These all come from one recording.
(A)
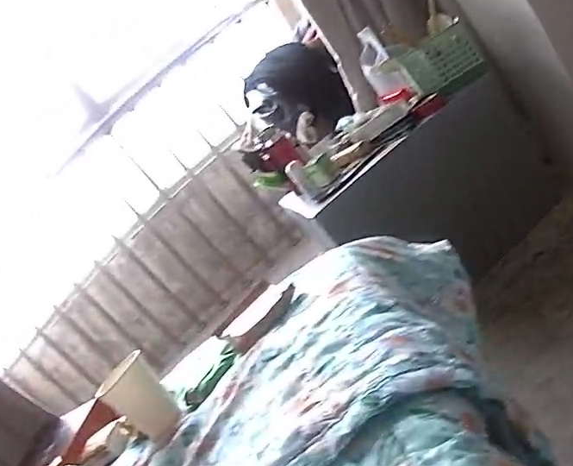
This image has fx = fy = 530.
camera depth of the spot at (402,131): 4 ft.
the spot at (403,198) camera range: 4 ft.
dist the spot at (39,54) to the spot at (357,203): 7 ft.
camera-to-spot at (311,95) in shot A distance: 5 ft.
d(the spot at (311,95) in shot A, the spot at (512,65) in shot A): 2 ft.
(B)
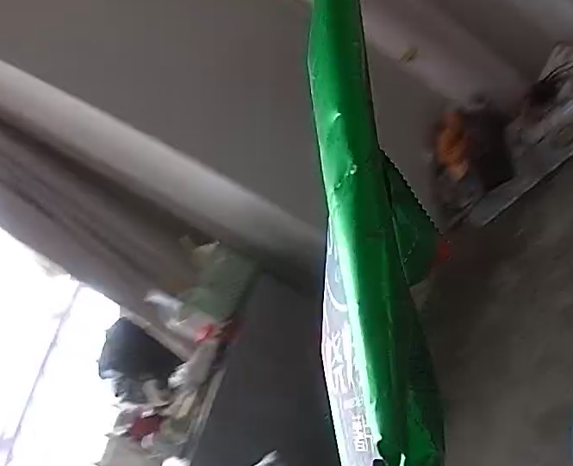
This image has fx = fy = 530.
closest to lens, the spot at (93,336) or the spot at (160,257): The spot at (160,257).
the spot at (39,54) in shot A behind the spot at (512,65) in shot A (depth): 4 ft.
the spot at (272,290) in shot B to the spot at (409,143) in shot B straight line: 2 ft.
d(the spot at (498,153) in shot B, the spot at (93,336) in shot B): 7 ft.
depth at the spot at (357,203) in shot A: 4 ft.
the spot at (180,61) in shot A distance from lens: 8 ft.
